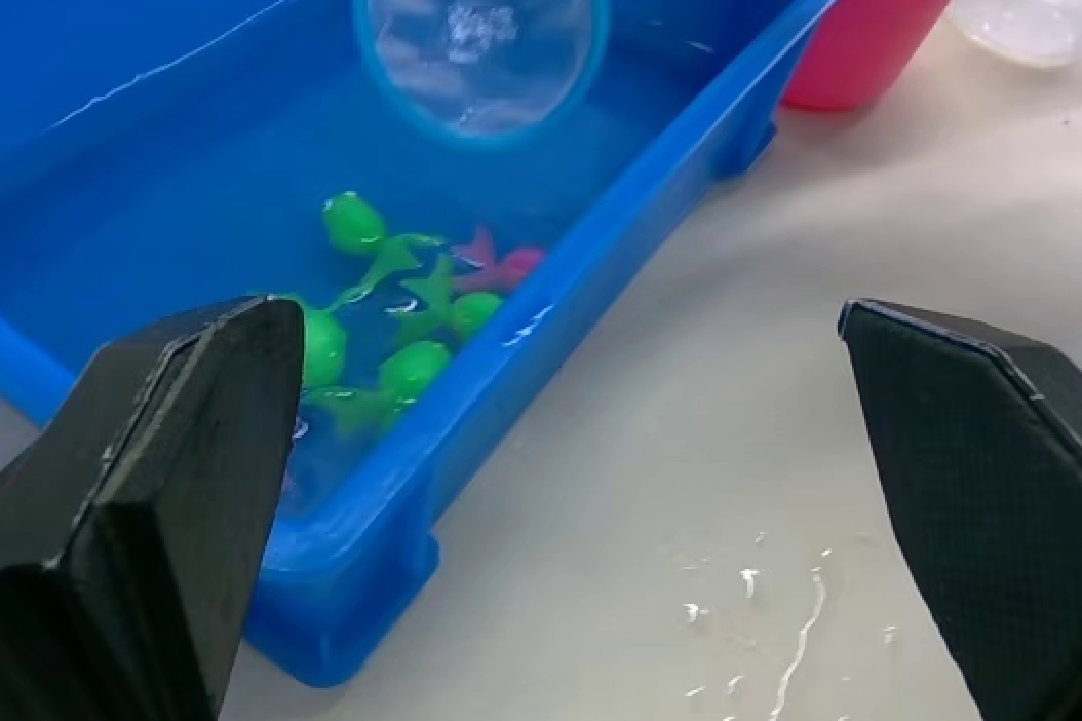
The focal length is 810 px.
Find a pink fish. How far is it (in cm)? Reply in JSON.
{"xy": [495, 276], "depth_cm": 25.0}
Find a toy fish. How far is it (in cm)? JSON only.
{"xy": [354, 224], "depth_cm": 24.0}
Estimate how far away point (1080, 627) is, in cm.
6.0
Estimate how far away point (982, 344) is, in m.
0.07
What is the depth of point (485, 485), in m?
0.22
